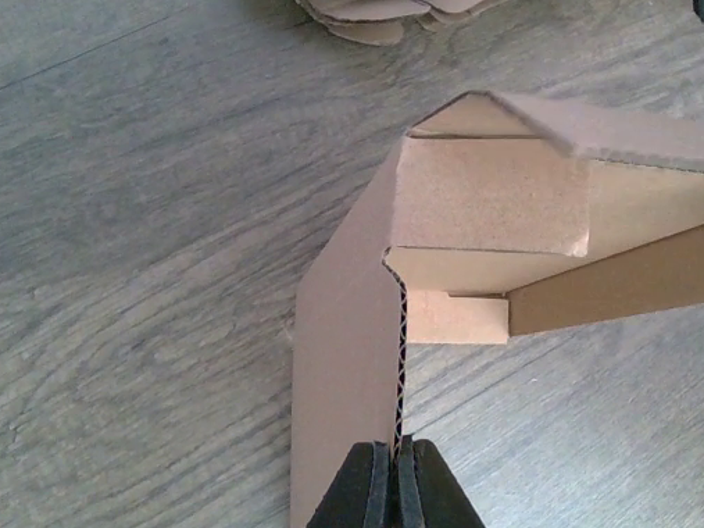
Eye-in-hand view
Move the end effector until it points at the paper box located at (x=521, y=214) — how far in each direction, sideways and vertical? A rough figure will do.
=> 25 millimeters to the right and 38 millimeters up
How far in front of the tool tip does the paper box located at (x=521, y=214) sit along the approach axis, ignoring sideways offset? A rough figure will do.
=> 29 millimeters
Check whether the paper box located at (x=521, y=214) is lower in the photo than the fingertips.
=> no
